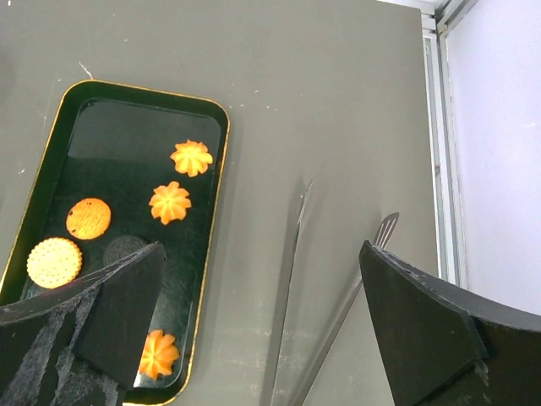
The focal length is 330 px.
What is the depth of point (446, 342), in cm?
7.9
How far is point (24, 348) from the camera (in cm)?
6.3
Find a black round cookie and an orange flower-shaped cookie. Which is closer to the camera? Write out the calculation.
Black round cookie: pixel (122, 245), depth ≈ 33.2 cm
Orange flower-shaped cookie: pixel (192, 158), depth ≈ 36.9 cm
Comparison: 33.2 < 36.9
Answer: black round cookie
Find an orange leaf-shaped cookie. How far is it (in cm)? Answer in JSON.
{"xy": [161, 353], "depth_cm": 30.9}
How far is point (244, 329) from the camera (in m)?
0.34
